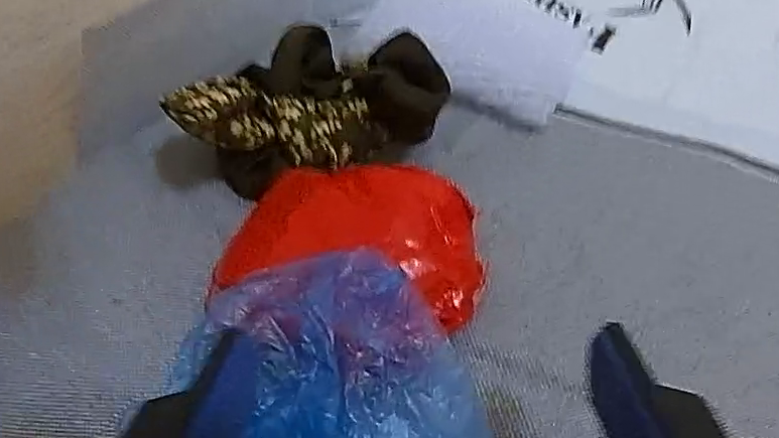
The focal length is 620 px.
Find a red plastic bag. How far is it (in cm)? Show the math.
Location: (396, 210)
Edges: (245, 220), (477, 256)
Size in pixels = √((477 − 245)² + (256 − 220)²) = 235 px
Actual size ≈ 6.8 cm
Depth = focal length × actual size ÷ size in pixels = 620 × 6.8 ÷ 235 = 17.9 cm
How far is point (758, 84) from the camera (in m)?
0.259
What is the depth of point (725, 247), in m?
0.186
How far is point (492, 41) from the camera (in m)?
0.259
